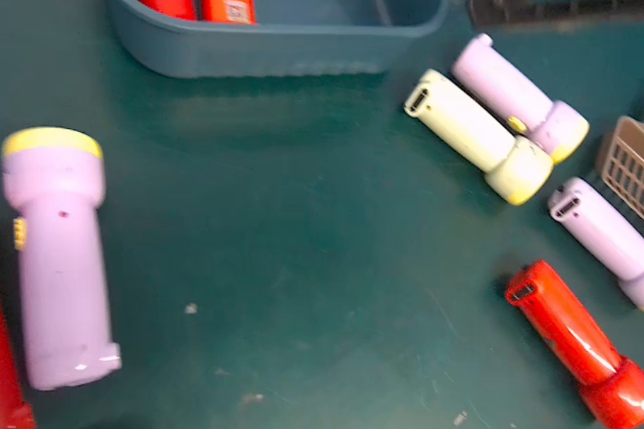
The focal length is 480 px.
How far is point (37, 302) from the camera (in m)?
0.217
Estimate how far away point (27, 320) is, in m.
0.217
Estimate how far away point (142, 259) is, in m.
0.271
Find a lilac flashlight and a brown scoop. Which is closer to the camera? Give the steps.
Lilac flashlight: at (49, 160), depth: about 22.8 cm
Brown scoop: at (640, 166), depth: about 45.6 cm
Comparison: 22.8 < 45.6
Answer: lilac flashlight
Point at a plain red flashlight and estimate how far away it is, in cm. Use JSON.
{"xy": [621, 396], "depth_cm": 31.8}
